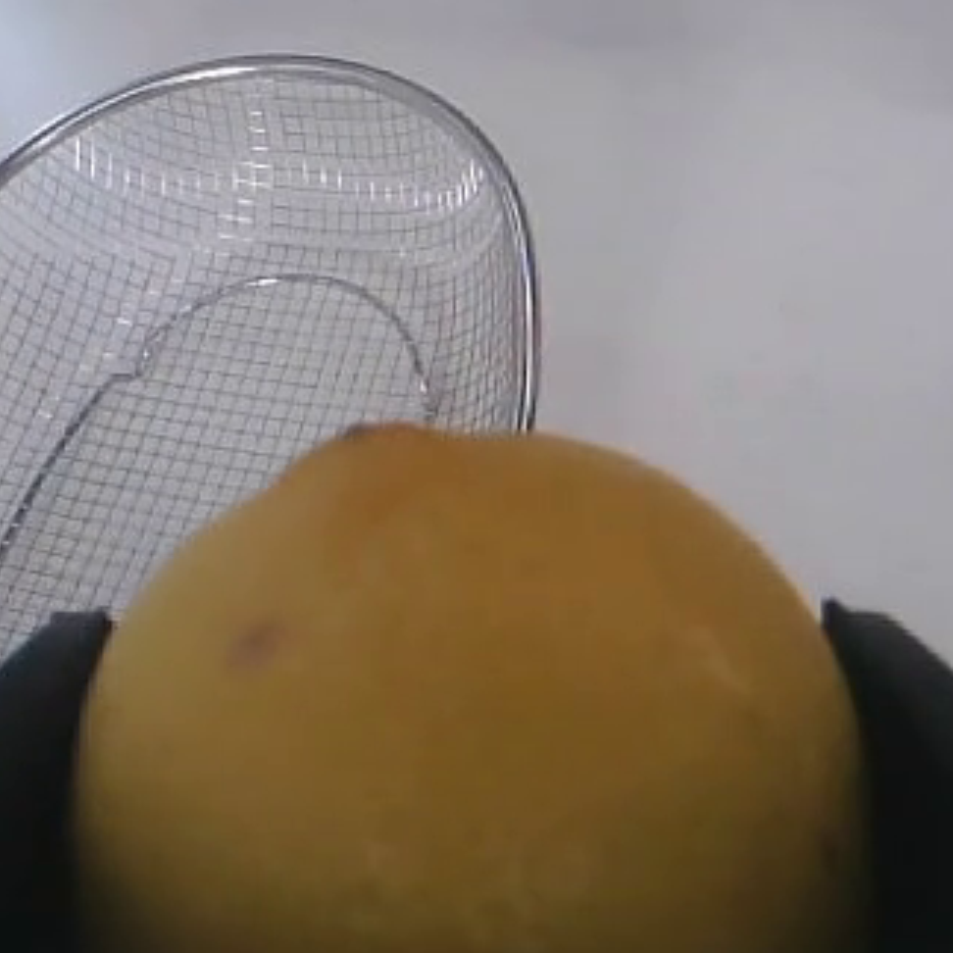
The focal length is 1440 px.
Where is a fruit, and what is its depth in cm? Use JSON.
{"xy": [472, 769], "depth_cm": 8.3}
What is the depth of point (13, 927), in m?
0.090
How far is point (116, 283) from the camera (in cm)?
47.6
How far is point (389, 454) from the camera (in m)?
0.102
